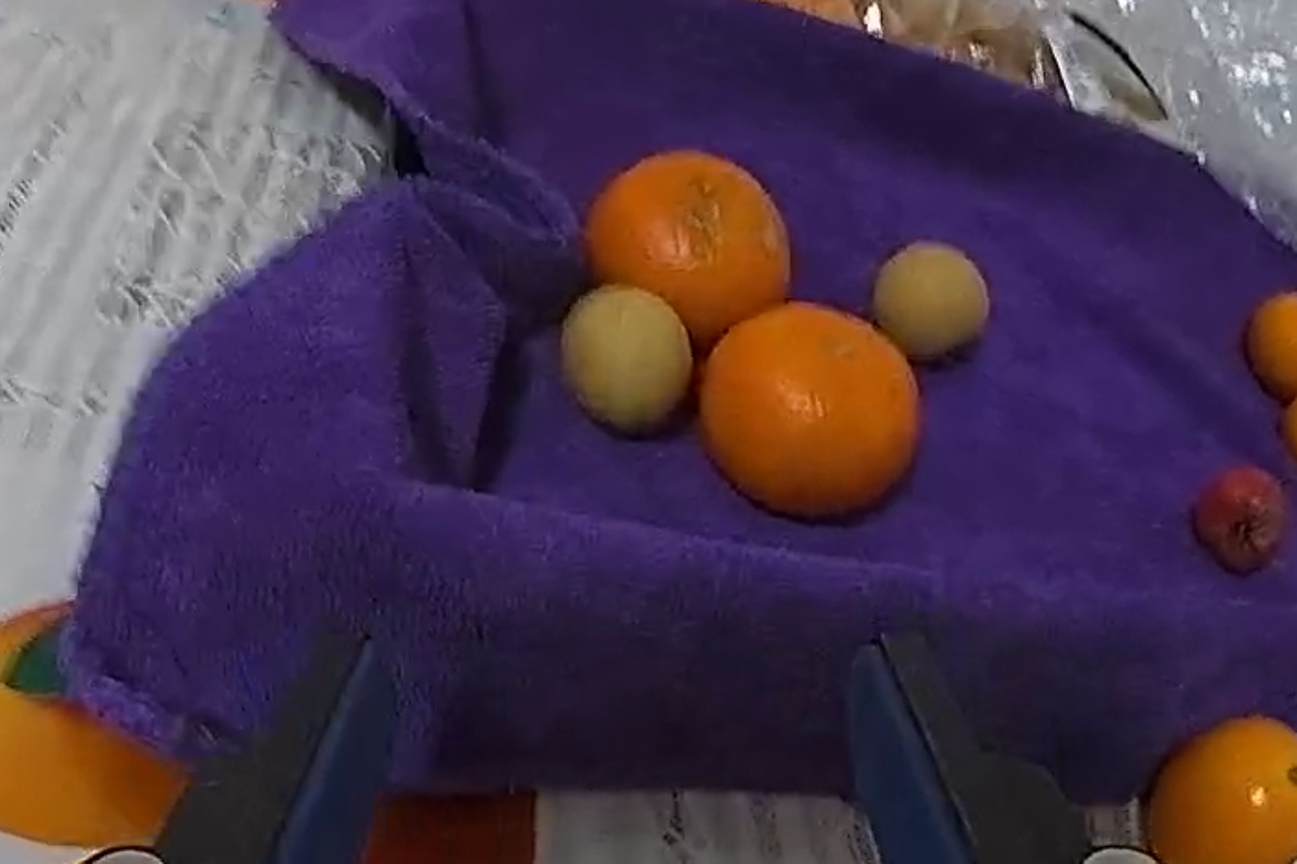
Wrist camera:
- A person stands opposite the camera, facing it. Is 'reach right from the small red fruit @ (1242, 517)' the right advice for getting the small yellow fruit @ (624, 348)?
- yes
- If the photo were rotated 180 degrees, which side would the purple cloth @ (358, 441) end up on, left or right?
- right
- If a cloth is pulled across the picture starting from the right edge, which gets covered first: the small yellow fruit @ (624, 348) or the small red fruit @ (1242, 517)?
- the small red fruit
